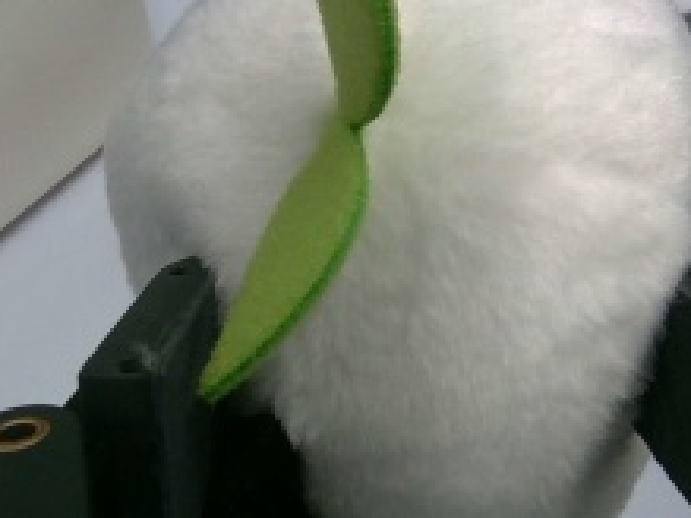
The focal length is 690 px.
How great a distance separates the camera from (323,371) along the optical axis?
0.087 meters

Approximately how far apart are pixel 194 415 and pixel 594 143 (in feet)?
0.193

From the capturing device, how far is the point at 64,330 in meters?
0.306

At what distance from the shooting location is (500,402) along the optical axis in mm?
85

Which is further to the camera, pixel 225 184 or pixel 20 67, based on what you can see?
pixel 20 67

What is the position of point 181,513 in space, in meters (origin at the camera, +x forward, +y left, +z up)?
(0.079, 0.019, -0.029)

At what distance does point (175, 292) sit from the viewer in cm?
8.8

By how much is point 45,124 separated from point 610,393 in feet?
0.983

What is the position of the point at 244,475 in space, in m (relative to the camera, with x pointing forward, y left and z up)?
(0.087, 0.013, -0.027)

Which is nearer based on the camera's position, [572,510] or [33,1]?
[572,510]

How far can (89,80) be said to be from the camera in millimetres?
331

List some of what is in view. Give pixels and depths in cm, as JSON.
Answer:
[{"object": "green felt leaf", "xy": [323, 191], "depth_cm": 8.1}]

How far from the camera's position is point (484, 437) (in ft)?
0.280

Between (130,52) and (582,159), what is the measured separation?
1.020ft

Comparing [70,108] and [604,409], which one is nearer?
[604,409]

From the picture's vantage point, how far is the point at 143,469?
0.075 metres

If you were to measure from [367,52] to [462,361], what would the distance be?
3.8 cm

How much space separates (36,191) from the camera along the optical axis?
334mm
